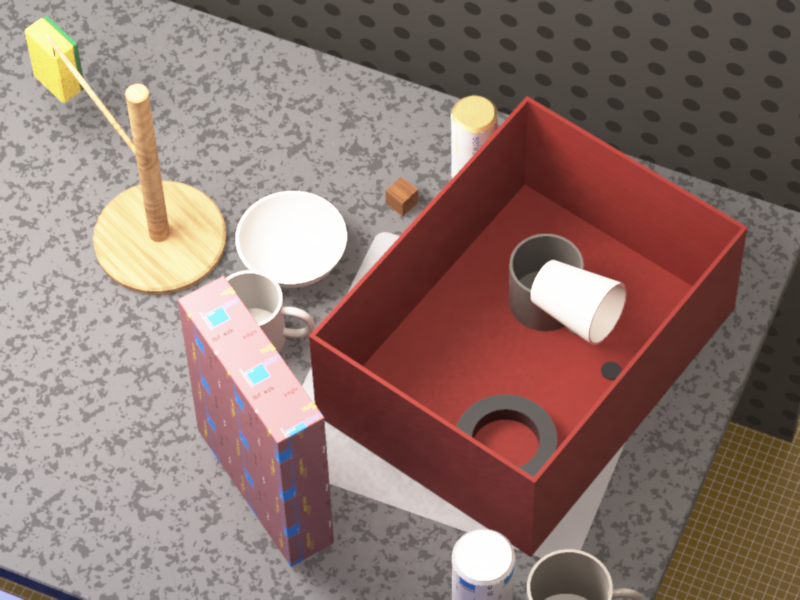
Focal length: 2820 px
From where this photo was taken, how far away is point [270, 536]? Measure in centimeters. 310
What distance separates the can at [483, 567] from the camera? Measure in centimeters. 294
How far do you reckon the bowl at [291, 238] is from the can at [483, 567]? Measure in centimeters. 55
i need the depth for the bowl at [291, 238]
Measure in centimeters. 330
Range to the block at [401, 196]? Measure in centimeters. 331
